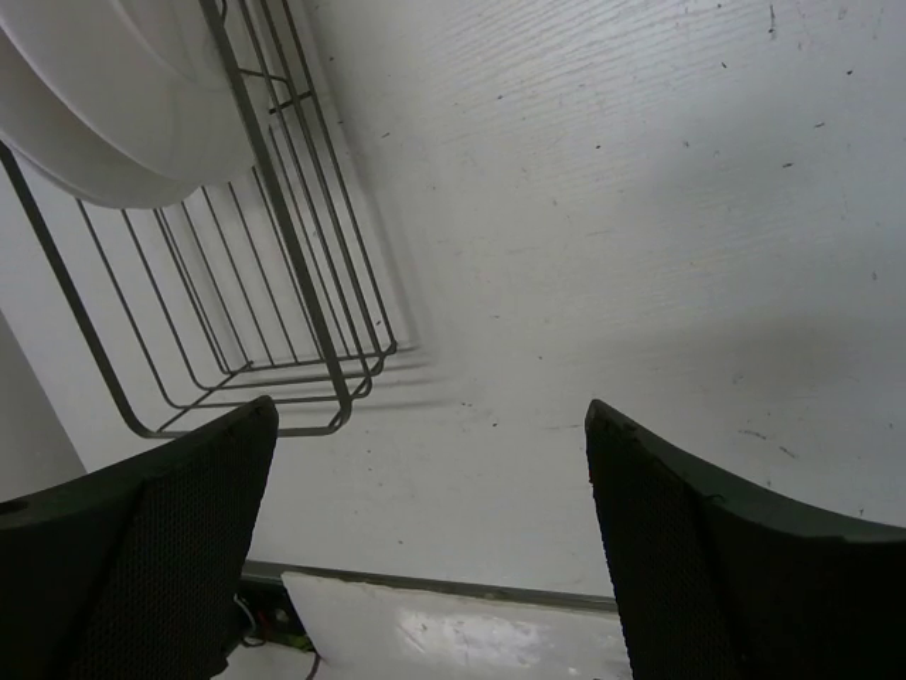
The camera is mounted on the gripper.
> After a horizontal flip (left swapped with right), which half of the image would the part of the white plate @ (133, 67) be in, right or left?
right
> What sign is the rack @ (228, 296)'s horizontal offset from centre if rightward counts as positive, positive or negative?
negative
